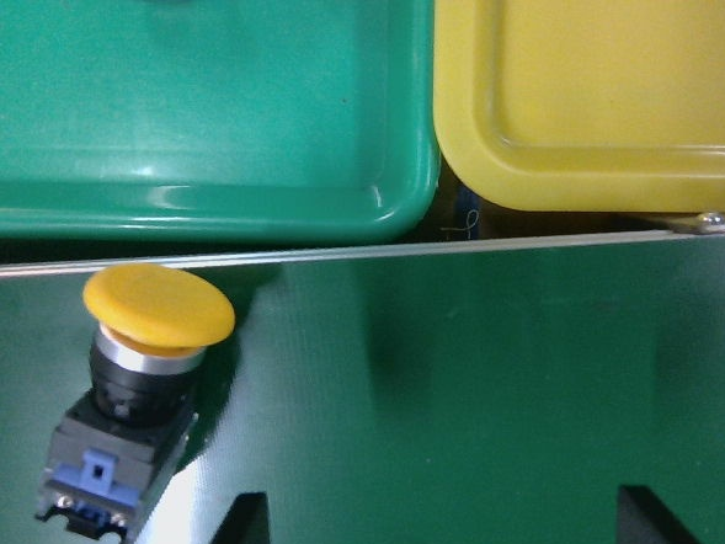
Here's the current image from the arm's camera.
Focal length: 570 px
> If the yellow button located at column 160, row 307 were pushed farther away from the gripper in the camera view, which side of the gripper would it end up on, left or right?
left
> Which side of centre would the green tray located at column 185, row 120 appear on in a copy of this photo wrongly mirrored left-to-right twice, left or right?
left
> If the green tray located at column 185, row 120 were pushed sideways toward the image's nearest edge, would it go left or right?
left
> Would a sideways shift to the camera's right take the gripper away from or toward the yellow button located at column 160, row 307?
away from
